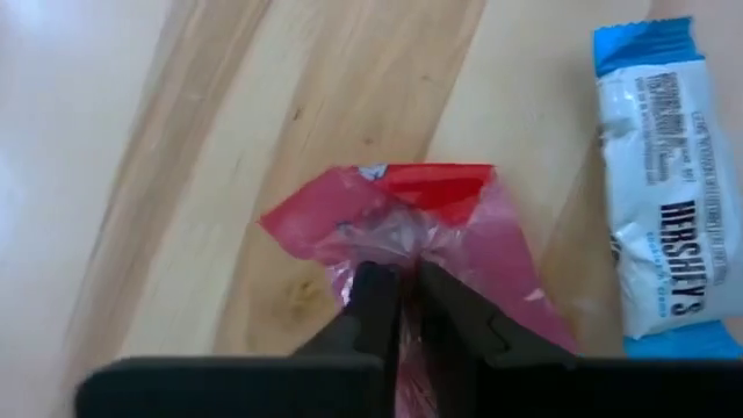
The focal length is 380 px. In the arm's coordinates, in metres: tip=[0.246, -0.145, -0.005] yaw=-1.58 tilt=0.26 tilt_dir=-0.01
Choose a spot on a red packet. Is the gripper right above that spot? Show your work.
Red packet: pixel (405, 221)
Spot straight below the gripper: (408, 274)
Gap right in the picture ≈ -0.001 m
Gap up in the picture ≈ 0.017 m
Picture right, in the arm's axes = (cos(yaw), sin(yaw)) = (cos(-1.58), sin(-1.58)) = (-0.009, -1.000)
Picture up, in the arm's axes = (-sin(yaw), cos(yaw)) = (1.000, -0.009)
Move = gap right · picture right + gap up · picture up = -0.001 · (-0.009, -1.000) + 0.017 · (1.000, -0.009) = (0.017, 0.001) m
Goal = tip + move = (0.246, -0.145) + (0.017, 0.001) = (0.263, -0.144) m
Distance to move = √(0.017² + 0.001²) = 0.017 m
Lined up (within 0.02 m)? 0.017 < 0.02, so yes
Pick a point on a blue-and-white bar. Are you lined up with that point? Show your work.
Blue-and-white bar: pixel (662, 209)
Spot straight below the gripper: (408, 274)
Gap right in the picture ≈ 0.064 m
Gap up in the picture ≈ 0.021 m
Picture right, in the arm's axes = (cos(yaw), sin(yaw)) = (cos(-1.58), sin(-1.58)) = (-0.009, -1.000)
Picture up, in the arm's axes = (-sin(yaw), cos(yaw)) = (1.000, -0.009)
Move = gap right · picture right + gap up · picture up = 0.064 · (-0.009, -1.000) + 0.021 · (1.000, -0.009) = (0.020, -0.064) m
Goal = tip + move = (0.246, -0.145) + (0.020, -0.064) = (0.266, -0.209) m
Distance to move = √(0.020² + (-0.064)²) = 0.067 m
Lined up (within 0.02 m)? 0.067 ≥ 0.02, so no
